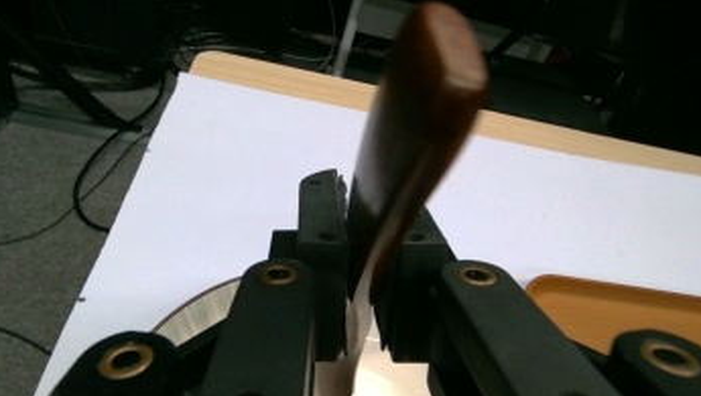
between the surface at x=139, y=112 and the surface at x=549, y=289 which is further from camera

The surface at x=139, y=112.

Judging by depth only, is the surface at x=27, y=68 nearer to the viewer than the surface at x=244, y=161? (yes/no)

No.

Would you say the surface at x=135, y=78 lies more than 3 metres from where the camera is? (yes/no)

No.

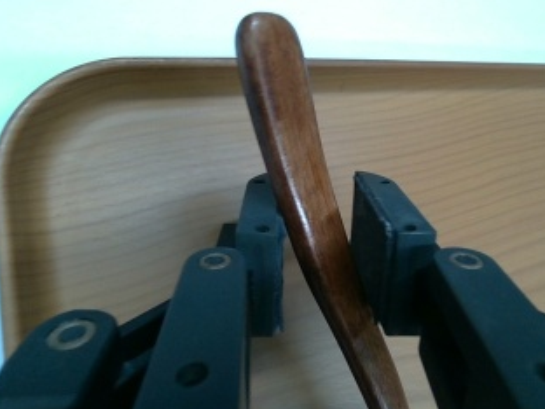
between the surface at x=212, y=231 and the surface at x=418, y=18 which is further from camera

The surface at x=418, y=18.

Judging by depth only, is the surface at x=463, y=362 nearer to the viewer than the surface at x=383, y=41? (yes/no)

Yes.

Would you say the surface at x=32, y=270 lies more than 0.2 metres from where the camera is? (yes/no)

No.

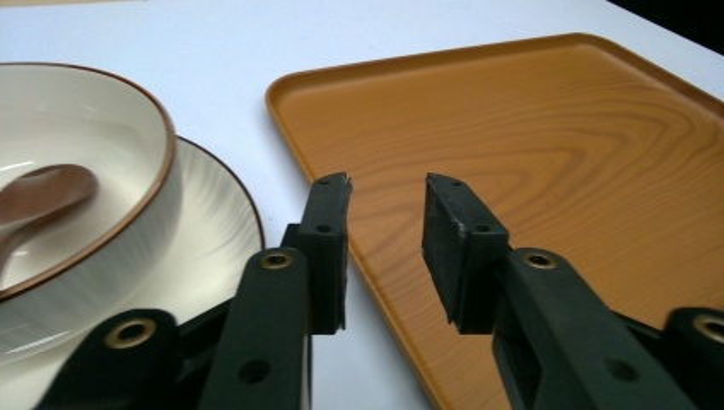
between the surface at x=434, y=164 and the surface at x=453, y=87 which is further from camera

The surface at x=453, y=87.

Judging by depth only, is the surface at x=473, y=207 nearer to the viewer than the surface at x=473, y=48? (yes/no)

Yes.

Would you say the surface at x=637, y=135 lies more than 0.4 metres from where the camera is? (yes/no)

No.

